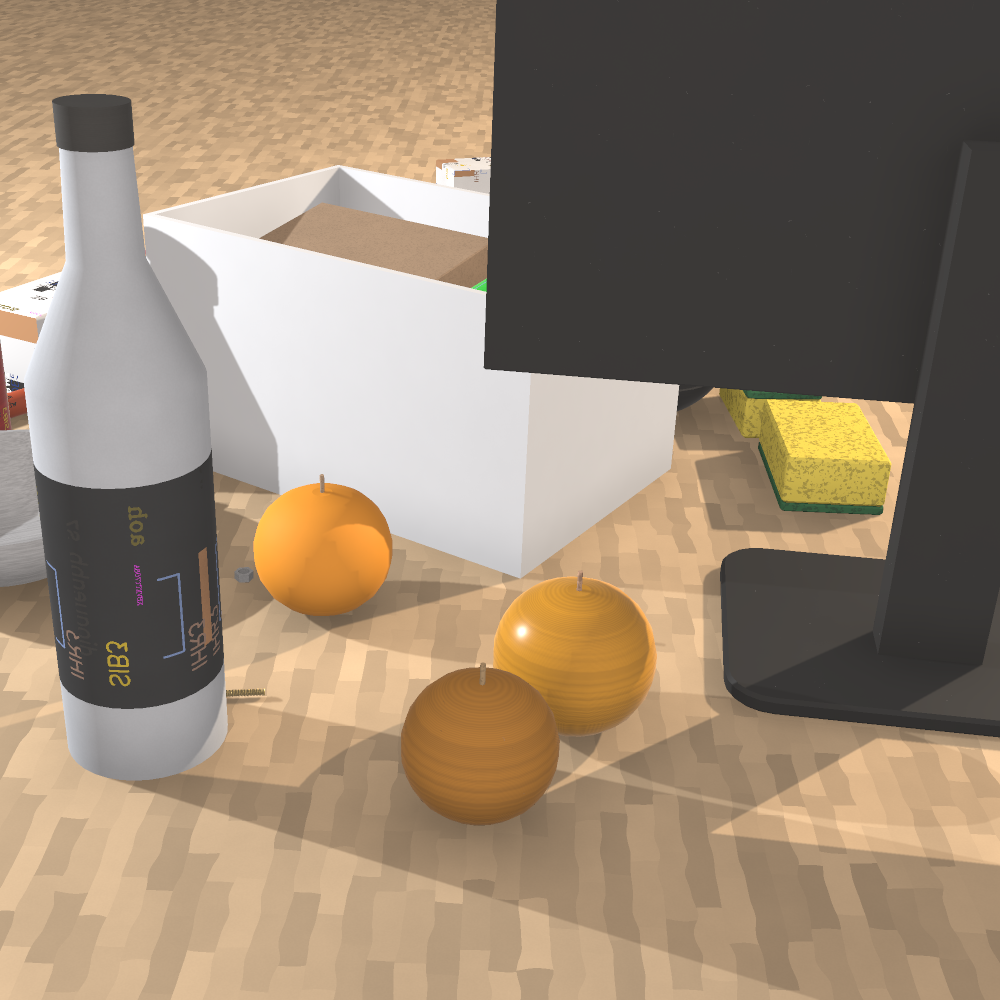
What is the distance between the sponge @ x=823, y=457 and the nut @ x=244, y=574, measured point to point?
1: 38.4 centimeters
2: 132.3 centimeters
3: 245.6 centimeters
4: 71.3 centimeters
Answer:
1: 38.4 centimeters
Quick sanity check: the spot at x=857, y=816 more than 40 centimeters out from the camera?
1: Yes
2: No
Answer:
1: Yes
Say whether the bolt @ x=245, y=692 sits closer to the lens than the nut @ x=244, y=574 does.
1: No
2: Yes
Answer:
2: Yes
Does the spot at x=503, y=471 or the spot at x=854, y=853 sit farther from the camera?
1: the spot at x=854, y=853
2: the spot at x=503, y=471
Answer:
2: the spot at x=503, y=471
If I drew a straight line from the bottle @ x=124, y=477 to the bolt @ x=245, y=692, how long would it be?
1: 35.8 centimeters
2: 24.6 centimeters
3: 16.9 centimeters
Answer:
3: 16.9 centimeters
